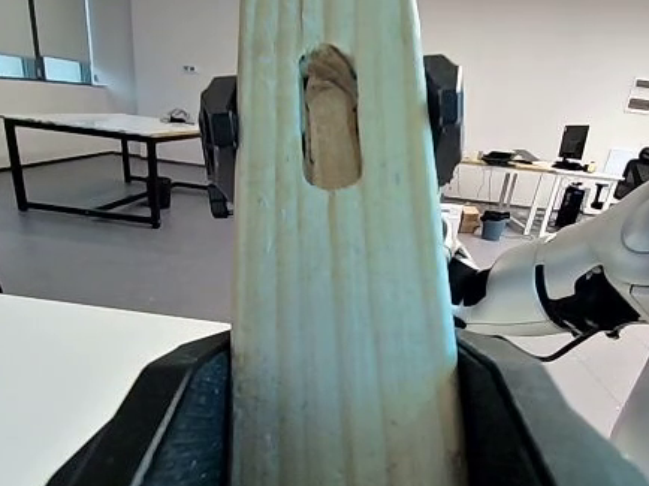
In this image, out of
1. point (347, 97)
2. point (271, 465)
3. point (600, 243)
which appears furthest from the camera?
point (600, 243)

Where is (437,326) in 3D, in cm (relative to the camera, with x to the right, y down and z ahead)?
(2.0, 1.5, 7.7)

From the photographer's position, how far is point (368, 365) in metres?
0.08

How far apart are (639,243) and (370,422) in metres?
0.28

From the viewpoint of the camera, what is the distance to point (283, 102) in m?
0.10

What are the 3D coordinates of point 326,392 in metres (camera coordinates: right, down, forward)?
(0.000, 0.025, 0.074)

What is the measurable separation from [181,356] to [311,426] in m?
0.03

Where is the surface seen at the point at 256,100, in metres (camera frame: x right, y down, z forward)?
(-0.014, -0.029, 0.101)

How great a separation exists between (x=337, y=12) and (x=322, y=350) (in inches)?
3.00

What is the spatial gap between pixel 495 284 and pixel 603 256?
8.0 centimetres

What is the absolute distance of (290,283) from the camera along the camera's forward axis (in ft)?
0.27

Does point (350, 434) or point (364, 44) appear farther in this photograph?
point (364, 44)

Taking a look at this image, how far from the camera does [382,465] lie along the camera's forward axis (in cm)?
6.9

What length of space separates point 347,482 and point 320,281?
3.5cm

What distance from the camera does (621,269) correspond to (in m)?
0.29

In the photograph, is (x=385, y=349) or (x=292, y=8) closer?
(x=385, y=349)

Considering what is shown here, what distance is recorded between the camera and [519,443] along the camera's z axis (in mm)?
55

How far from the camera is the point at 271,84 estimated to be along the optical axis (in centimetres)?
10.2

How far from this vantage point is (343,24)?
4.26 inches

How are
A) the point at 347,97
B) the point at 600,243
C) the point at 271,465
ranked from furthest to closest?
the point at 600,243 > the point at 347,97 > the point at 271,465

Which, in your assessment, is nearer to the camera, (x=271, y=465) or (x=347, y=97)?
(x=271, y=465)

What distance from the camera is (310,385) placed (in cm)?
7.5

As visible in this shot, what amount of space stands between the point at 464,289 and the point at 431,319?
1.031 ft
